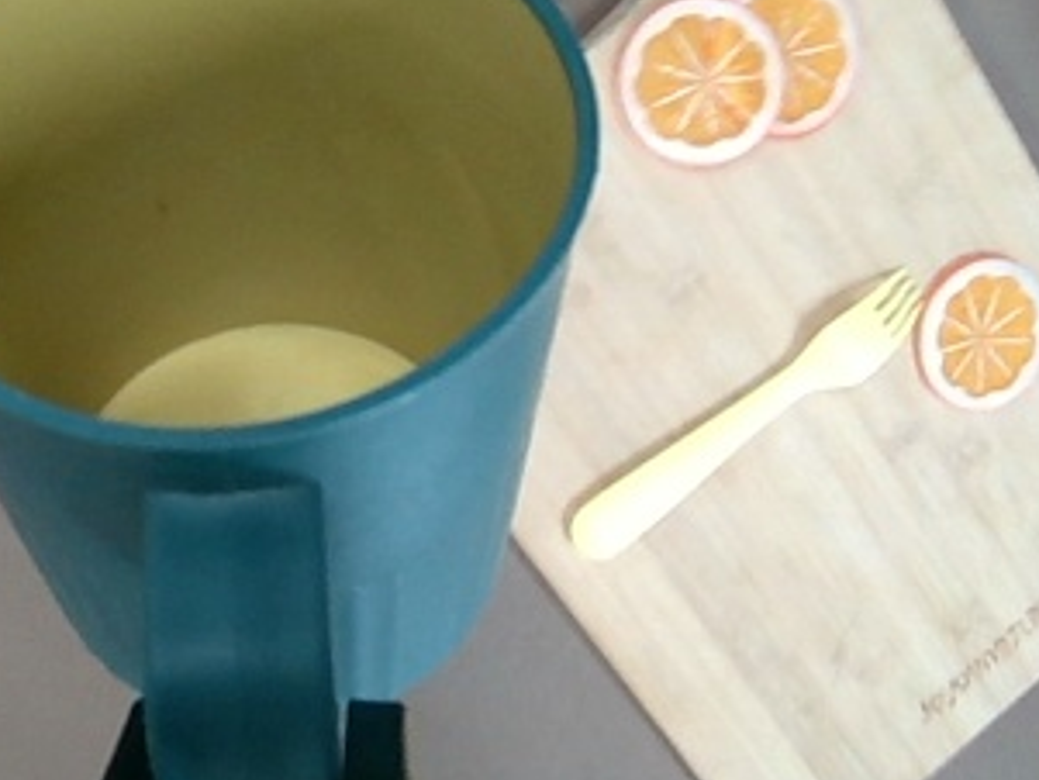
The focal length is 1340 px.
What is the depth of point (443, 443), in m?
0.133
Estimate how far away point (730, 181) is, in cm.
46.8
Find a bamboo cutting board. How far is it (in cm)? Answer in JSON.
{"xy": [902, 553], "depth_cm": 51.4}
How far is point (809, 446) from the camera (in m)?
0.495
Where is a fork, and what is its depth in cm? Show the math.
Position in the image: (857, 343)
Edge pixels: (577, 549), (921, 294)
Size in pixels = √((921 - 577)² + (549 - 294)²) = 428 px
Actual size ≈ 15.9 cm
Depth = focal length × actual size / size in pixels = 1340 × 15.9 / 428 = 49.8 cm
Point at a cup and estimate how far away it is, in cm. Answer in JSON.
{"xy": [219, 170], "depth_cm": 18.4}
